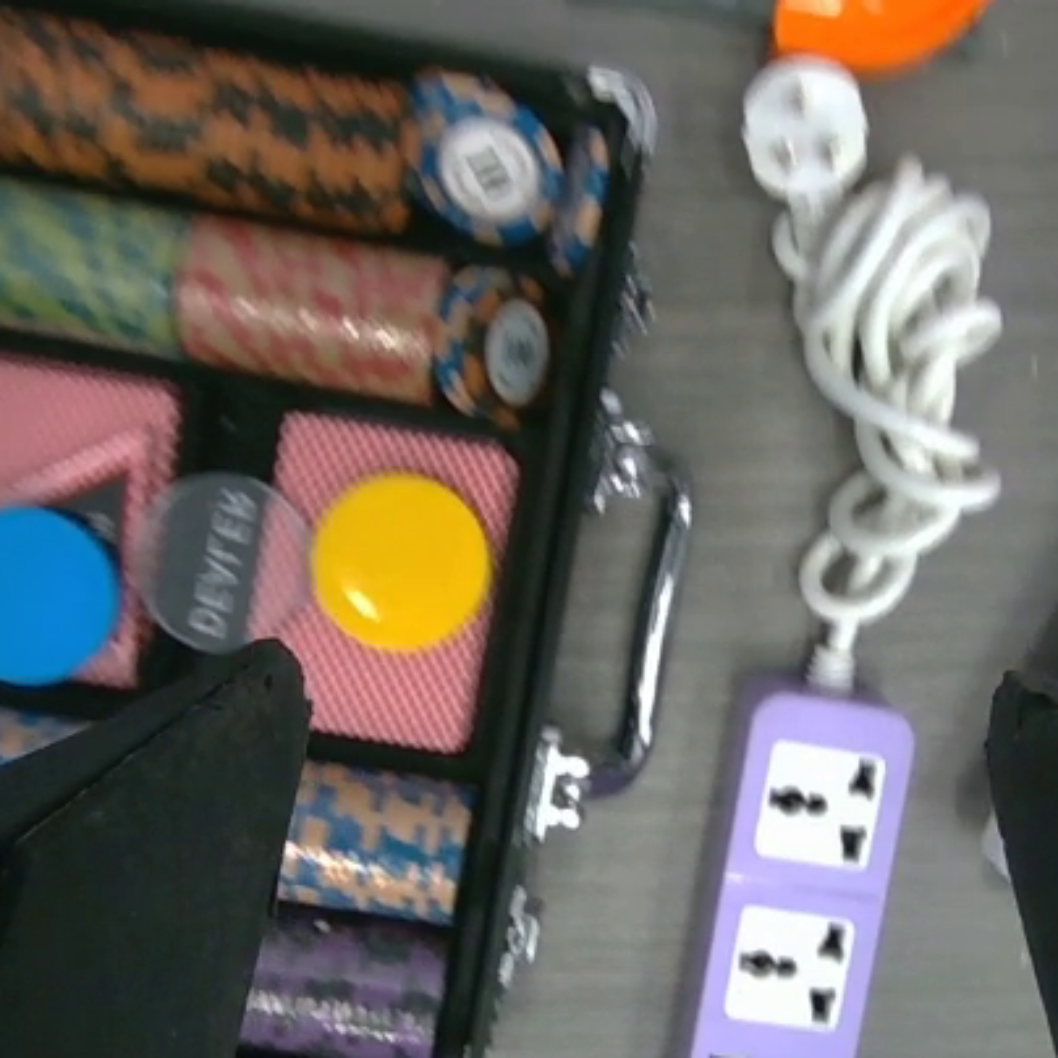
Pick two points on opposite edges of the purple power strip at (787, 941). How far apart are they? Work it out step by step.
True size ≈ 4.9 cm
Edges: (710, 926), (872, 959)
Size in pixels = sqrt((872 - 710)^2 + (959 - 926)^2) = 165 px
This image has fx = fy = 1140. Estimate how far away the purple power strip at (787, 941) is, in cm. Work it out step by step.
Distance from the camera = focal length * true size / size in pixels = 1140 * 4.9 / 165 = 33.9 cm
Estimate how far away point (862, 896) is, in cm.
33.1
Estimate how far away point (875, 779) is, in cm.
33.0
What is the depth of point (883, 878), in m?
0.331
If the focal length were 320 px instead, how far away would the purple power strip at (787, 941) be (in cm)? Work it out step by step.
Distance from the camera = focal length * true size / size in pixels = 320 * 4.9 / 165 = 9.5 cm
